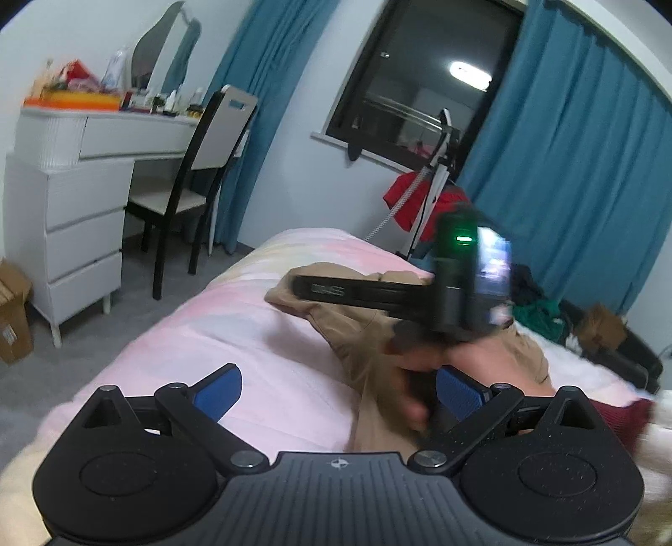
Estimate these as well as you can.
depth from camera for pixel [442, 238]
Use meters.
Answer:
0.21 m
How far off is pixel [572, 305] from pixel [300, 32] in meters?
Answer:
2.27 m
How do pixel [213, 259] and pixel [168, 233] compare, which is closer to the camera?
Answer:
Pixel [168, 233]
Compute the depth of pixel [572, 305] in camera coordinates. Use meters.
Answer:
1.56 m
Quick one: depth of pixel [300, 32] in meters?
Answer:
1.26 m
